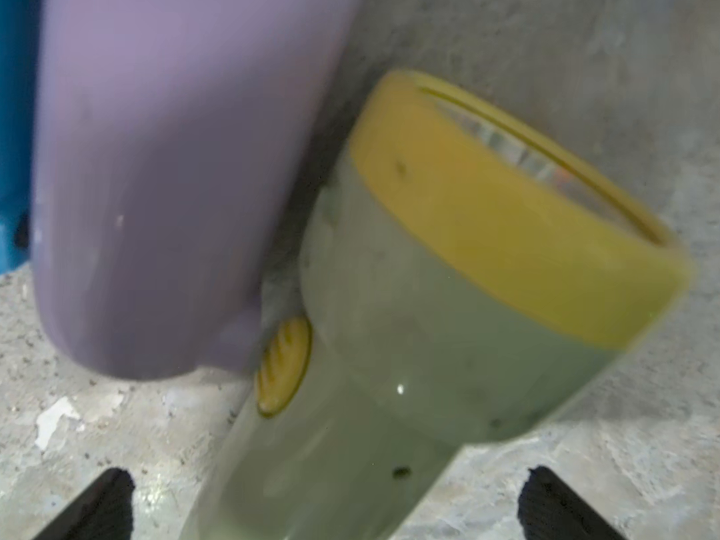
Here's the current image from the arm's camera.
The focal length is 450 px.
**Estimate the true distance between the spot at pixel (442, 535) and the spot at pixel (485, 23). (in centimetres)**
about 12.6 centimetres

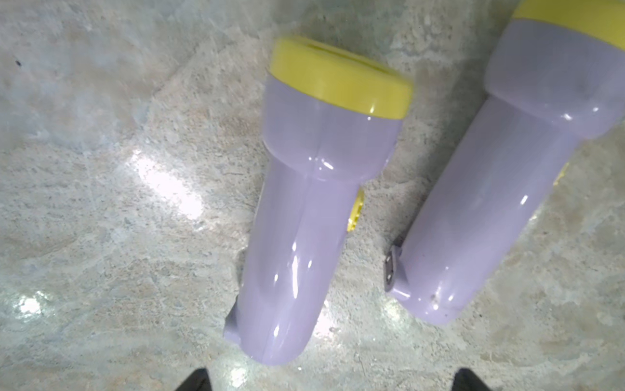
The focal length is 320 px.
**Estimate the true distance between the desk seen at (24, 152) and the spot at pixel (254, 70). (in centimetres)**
about 9.5 centimetres

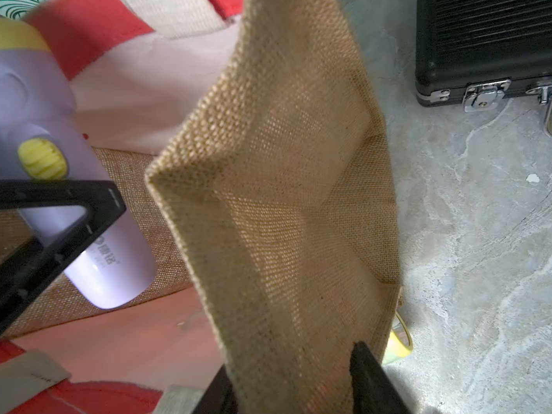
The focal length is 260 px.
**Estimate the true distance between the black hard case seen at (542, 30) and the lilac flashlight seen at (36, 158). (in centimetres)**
about 30.8 centimetres

